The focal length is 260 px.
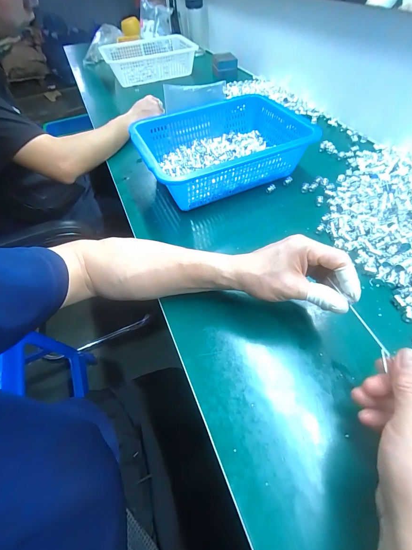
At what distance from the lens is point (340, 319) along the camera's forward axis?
33.8cm

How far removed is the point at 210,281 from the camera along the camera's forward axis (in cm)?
31.8

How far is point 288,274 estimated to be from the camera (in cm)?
27.6

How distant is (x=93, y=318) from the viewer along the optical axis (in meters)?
1.137

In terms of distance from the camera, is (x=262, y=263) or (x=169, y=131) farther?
(x=169, y=131)

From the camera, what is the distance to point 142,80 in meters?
0.867

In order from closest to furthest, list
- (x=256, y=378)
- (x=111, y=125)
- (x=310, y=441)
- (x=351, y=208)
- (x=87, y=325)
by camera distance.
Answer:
(x=310, y=441) < (x=256, y=378) < (x=351, y=208) < (x=111, y=125) < (x=87, y=325)

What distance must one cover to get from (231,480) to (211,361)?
0.353 feet

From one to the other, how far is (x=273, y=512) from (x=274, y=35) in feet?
4.511

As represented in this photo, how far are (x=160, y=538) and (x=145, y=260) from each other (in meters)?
0.370

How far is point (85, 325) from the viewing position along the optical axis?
113.6cm

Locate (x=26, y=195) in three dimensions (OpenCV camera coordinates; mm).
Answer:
(-463, -209, 679)

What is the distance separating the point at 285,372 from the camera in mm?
318

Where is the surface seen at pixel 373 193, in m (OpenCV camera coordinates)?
(0.291, -0.142, 0.438)

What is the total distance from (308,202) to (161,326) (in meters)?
0.851

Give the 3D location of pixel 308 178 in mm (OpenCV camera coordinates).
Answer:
(203, -192, 500)

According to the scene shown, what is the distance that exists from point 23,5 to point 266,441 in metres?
0.800

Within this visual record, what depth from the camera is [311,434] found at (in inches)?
11.03

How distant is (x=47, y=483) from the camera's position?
0.828 ft

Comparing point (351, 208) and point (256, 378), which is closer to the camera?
point (256, 378)

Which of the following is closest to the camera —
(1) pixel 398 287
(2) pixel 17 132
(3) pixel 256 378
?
(3) pixel 256 378

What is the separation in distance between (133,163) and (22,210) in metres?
0.349

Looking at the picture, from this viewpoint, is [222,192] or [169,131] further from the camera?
[169,131]
